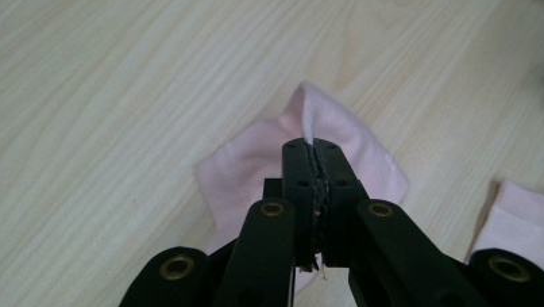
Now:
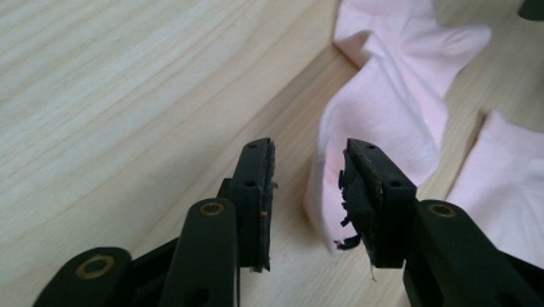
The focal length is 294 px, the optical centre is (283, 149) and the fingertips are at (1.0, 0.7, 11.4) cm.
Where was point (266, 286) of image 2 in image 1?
out of view
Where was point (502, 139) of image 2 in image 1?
[522, 212]
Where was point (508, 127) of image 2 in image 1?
[529, 197]
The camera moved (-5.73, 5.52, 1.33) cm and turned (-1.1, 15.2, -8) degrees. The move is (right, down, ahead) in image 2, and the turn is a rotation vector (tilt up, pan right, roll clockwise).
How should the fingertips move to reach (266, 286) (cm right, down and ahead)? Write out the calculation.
Match in image 1: out of view, so can't triangulate
Depth ~ 12.6 cm
Right of the camera = (x - centre x) * depth / focal length = (266 - 283) * 12.6 / 294 = -0.7 cm
Down from the camera = (y - centre y) * depth / focal length = (286 - 149) * 12.6 / 294 = 5.9 cm
Offset = (right, down, depth) - fingertips = (-0.7, 5.9, 12.6) - (1.0, 0.7, 11.4) = (-1.7, 5.2, 1.2) cm
Would closing now pinch that exact spot? no
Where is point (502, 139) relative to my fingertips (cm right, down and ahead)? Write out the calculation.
Match in image 1: (522, 212)
Lens distortion: small
With the camera's turn undone = (522, 212) rotated by (1.1, -15.2, 8) degrees = (404, 220)
Disparity in x = 404 - 502 = -98 px
Pixels from centre = 404 - 283 = 121 px
Depth = (focal length * move right - pixels from centre * move ahead) / disparity = (294 * (-5.73) - 121 * 1.33) / (-98) = (-1684.62 - 160.93) / (-98) = -1845.55 / (-98) = 18.8 cm
Right of the camera ~ 14.2 cm
Down from the camera ~ -0.6 cm
Offset = (right, down, depth) - fingertips = (14.2, -0.6, 18.8) - (1.0, 0.7, 11.4) = (13.2, -1.3, 7.4) cm
Would closing now pinch that exact spot? no
